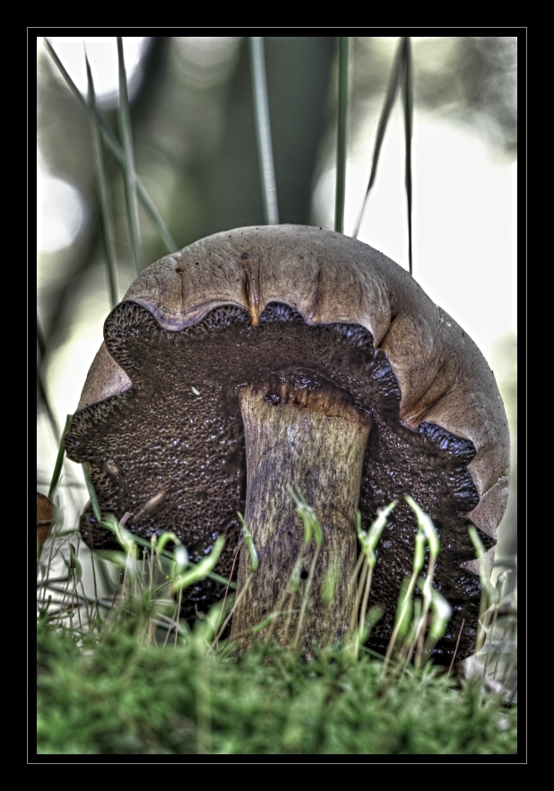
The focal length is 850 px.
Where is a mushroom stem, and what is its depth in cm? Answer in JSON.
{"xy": [273, 522], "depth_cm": 17.9}
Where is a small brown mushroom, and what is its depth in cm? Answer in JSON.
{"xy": [295, 415], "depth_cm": 18.5}
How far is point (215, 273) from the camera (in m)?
0.162
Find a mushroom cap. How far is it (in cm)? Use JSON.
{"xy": [335, 300], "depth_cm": 15.7}
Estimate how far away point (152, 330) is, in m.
0.167
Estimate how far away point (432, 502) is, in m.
0.192
